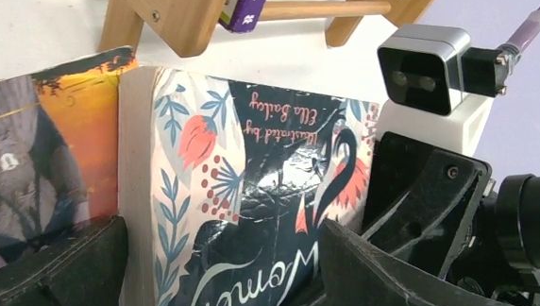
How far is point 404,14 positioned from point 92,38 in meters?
0.357

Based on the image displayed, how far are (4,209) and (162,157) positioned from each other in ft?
0.162

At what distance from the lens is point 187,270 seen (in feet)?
0.459

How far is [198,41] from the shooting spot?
0.245 meters

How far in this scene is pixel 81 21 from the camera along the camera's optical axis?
0.998 ft

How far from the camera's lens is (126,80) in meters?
0.141

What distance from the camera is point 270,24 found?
0.481 m

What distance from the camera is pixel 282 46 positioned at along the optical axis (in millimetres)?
499

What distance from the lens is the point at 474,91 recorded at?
22.2 cm

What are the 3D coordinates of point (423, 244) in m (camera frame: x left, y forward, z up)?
(-0.074, 0.203, -0.045)

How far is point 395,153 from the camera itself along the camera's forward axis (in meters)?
0.238

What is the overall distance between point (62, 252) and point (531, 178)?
26.2 cm

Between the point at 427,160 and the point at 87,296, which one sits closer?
the point at 87,296

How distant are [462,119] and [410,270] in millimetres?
150

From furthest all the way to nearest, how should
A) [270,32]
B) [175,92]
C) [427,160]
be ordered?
[270,32] → [427,160] → [175,92]

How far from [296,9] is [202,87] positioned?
0.254 m

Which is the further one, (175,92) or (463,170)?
(463,170)

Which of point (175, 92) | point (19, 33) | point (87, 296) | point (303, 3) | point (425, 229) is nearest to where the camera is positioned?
point (87, 296)

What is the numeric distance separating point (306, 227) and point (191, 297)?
0.065 m

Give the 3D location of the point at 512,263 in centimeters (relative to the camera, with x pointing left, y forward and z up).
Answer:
(-14.2, 24.9, -6.5)

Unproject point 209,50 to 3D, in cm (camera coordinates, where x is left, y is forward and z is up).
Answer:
(6.1, 40.7, 10.1)

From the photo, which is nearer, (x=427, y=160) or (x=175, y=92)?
(x=175, y=92)

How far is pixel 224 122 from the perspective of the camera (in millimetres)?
147
